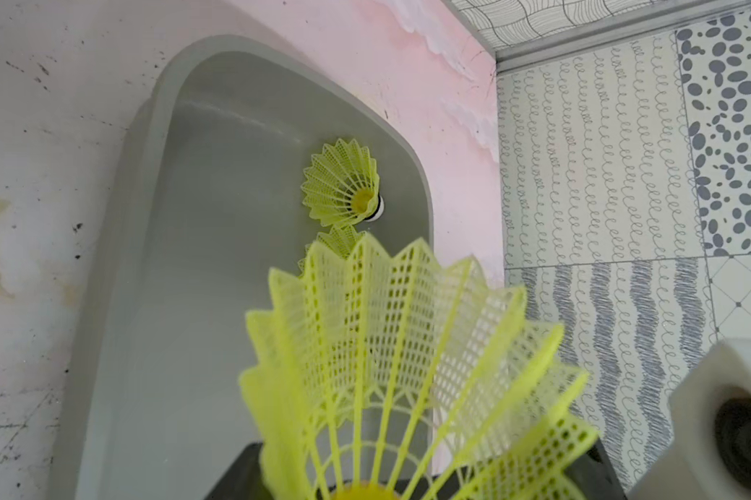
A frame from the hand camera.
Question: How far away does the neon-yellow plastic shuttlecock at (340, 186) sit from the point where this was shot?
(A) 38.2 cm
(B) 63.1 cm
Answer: A

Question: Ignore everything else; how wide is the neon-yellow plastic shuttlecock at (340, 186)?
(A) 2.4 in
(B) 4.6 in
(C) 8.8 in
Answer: A

